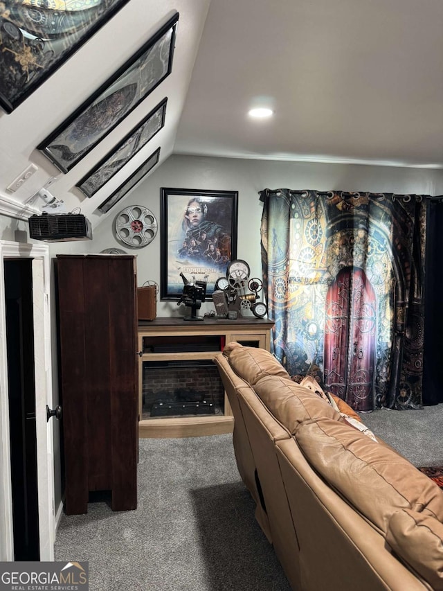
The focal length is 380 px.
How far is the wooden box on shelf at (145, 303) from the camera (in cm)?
345.5
